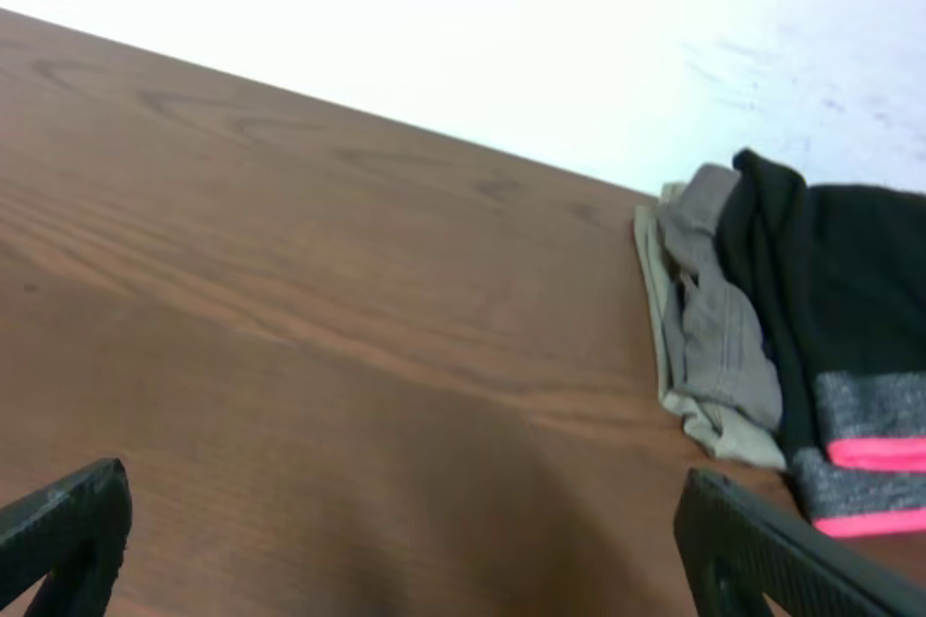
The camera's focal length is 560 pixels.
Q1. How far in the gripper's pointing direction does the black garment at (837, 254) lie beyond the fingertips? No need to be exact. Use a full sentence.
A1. To be level with the black garment, the gripper must still advance 30 centimetres.

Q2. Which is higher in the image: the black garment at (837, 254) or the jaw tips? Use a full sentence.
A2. In the image, the black garment at (837, 254) appears higher than the jaw tips.

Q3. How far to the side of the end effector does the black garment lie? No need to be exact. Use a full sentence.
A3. The lateral move that lines the hand up with the black garment is 30 centimetres right.

